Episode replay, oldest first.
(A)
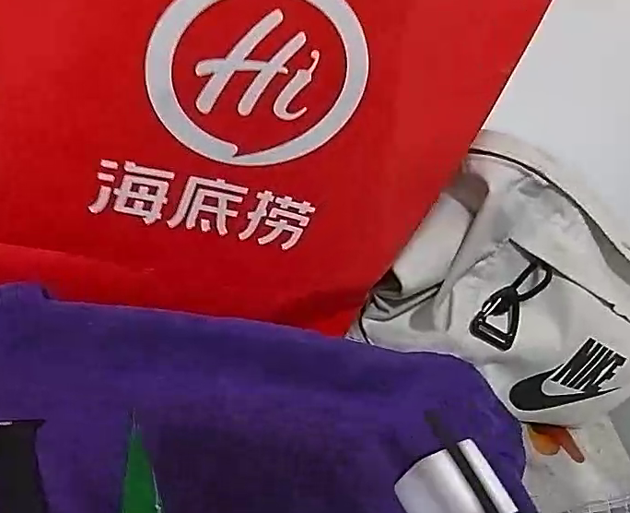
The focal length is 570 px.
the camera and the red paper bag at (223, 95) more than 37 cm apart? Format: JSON {"result": false}
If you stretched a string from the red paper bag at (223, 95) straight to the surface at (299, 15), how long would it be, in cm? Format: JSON {"result_cm": 4.3}
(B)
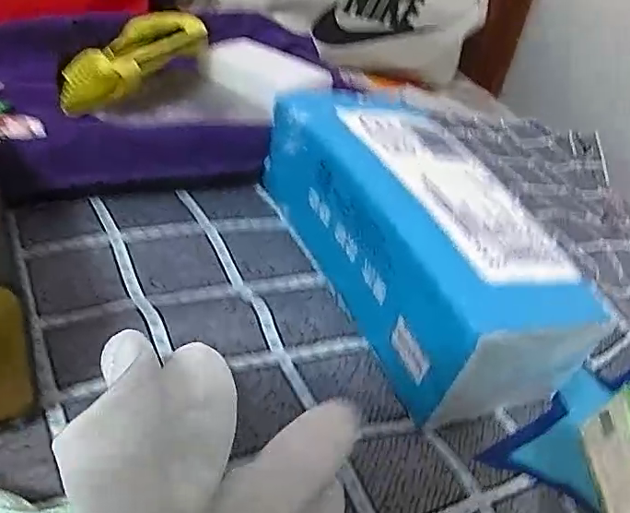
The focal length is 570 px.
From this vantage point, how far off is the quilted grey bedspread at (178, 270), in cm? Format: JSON {"result_cm": 22.9}
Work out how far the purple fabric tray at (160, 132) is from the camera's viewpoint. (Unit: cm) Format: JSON {"result_cm": 25.0}
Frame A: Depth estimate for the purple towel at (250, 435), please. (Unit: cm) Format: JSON {"result_cm": 26.2}
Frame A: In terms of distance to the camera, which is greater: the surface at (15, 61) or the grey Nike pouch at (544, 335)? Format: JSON {"result": "grey Nike pouch at (544, 335)"}
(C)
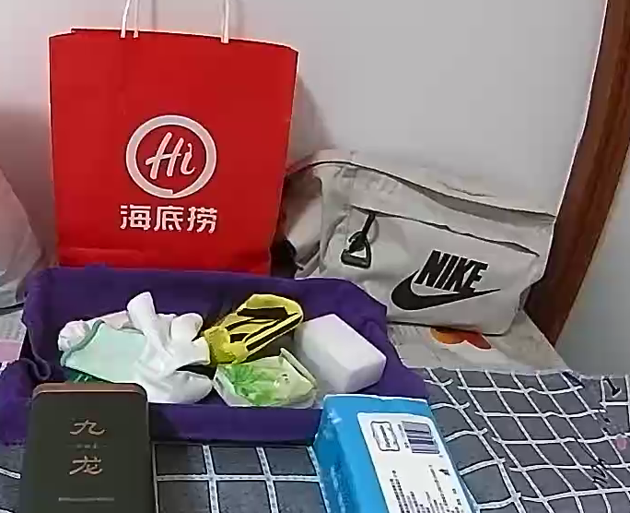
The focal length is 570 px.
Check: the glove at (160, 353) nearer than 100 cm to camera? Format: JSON {"result": true}
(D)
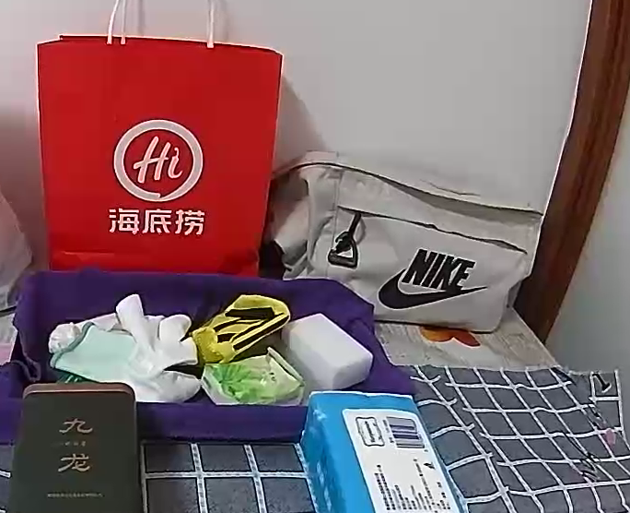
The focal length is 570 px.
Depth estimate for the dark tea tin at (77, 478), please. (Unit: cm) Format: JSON {"result_cm": 27.8}
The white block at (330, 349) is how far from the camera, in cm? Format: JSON {"result_cm": 51.7}
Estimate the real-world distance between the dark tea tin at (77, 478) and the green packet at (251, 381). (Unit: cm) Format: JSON {"result_cm": 18.8}
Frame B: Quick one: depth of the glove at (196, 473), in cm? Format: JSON {"result_cm": 11.1}
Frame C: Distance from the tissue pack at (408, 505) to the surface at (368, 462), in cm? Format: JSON {"result_cm": 4.1}
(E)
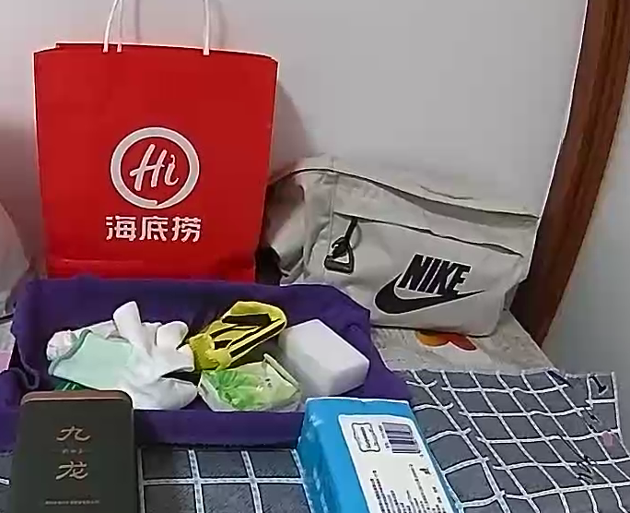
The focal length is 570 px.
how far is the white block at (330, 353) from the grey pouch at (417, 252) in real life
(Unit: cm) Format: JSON {"result_cm": 18.5}
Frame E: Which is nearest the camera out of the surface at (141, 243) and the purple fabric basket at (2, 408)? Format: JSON {"result": "purple fabric basket at (2, 408)"}
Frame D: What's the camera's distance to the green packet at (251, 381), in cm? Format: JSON {"result_cm": 44.6}
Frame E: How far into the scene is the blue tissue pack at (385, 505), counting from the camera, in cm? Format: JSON {"result_cm": 33.3}
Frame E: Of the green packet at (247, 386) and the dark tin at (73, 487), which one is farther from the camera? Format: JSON {"result": "green packet"}
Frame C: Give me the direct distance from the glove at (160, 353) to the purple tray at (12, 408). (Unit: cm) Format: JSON {"result_cm": 12.4}
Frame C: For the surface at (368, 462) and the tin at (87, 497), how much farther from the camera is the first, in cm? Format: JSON {"result_cm": 9.1}
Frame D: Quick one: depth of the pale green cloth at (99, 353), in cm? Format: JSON {"result_cm": 44.2}
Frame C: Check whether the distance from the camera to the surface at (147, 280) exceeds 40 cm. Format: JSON {"result": true}
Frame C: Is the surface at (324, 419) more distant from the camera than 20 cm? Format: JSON {"result": true}
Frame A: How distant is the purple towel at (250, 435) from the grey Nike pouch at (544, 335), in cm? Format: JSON {"result_cm": 21.6}
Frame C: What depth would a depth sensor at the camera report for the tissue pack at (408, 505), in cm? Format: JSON {"result_cm": 32.8}
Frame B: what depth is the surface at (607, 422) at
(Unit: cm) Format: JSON {"result_cm": 14.8}
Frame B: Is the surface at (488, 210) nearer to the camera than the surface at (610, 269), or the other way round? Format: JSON {"result": "surface at (488, 210)"}
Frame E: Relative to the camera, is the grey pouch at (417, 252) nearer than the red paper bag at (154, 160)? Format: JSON {"result": false}
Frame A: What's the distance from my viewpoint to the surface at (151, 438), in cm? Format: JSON {"result_cm": 23.0}
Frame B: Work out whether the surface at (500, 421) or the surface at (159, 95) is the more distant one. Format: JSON {"result": "surface at (159, 95)"}
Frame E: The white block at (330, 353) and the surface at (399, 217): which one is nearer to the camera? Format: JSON {"result": "white block at (330, 353)"}
